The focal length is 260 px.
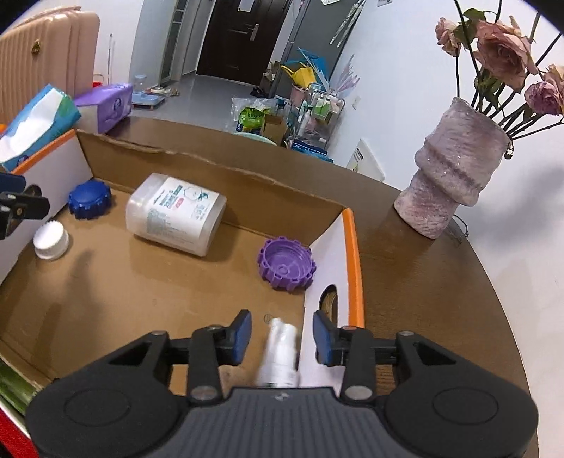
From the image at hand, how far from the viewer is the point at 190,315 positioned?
197 mm

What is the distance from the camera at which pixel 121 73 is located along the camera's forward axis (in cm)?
176.4

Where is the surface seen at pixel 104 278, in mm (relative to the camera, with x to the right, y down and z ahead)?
(-154, 21, 188)

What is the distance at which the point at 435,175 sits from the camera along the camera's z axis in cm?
34.5

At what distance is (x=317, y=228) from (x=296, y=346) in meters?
0.122

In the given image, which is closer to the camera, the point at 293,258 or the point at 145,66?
the point at 293,258

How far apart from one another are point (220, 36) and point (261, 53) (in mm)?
758

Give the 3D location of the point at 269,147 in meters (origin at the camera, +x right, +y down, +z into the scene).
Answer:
(-0.025, -0.192, 0.443)

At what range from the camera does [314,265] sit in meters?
0.248

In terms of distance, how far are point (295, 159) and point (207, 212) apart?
0.272 meters

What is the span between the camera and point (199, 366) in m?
0.068

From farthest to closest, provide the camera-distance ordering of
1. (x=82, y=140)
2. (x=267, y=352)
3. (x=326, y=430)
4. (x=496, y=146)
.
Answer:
(x=496, y=146) → (x=82, y=140) → (x=267, y=352) → (x=326, y=430)

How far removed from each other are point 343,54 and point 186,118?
1670 millimetres

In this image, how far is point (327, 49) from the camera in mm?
2038

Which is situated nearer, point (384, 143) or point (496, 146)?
point (496, 146)

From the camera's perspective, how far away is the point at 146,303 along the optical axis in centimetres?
19.0

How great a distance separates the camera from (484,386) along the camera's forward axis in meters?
0.047

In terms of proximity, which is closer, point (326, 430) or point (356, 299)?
point (326, 430)

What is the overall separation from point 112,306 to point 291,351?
0.486 ft

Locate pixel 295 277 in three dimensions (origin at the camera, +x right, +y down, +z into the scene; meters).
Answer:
(0.011, 0.020, 0.232)

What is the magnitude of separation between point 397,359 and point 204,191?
0.711ft

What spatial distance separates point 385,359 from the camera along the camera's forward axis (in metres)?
0.086

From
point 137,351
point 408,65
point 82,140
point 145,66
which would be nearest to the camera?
point 137,351
